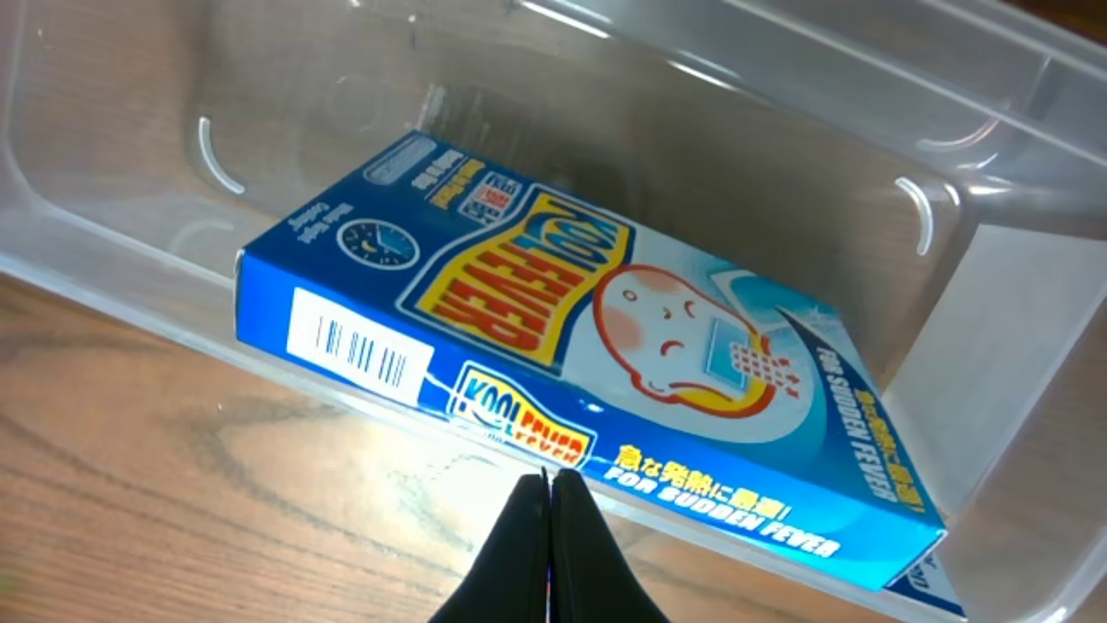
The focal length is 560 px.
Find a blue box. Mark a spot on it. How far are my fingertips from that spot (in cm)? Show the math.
Where the fingertips would meet: pixel (547, 515), depth: about 9.5 cm
Blue box: pixel (447, 286), depth: about 13.9 cm
Ahead = object depth - fingertip depth = 13.9 - 9.5 = 4.4 cm
Right of the fingertips: about -2.5 cm
Down from the fingertips: about -4.0 cm
Straight-line distance = sqrt(ahead^2 + right^2 + down^2) = sqrt(4.4^2 + (-2.5)^2 + (-4.0)^2) = 6.5 cm
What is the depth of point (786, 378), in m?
0.158
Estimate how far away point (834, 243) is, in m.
0.218
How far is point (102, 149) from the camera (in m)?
0.223
